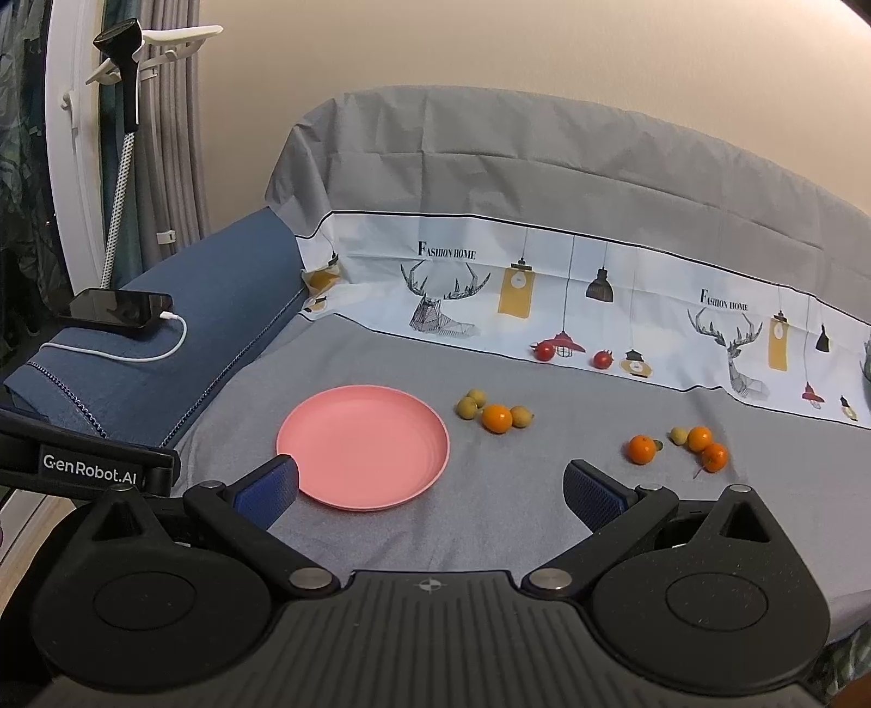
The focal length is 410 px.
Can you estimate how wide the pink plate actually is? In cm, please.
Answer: 19.9 centimetres or so.
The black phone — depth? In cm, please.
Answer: Around 37.7 centimetres.
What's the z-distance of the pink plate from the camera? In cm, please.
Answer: The depth is 47.5 centimetres.
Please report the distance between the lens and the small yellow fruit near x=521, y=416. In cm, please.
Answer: Roughly 52.6 centimetres.
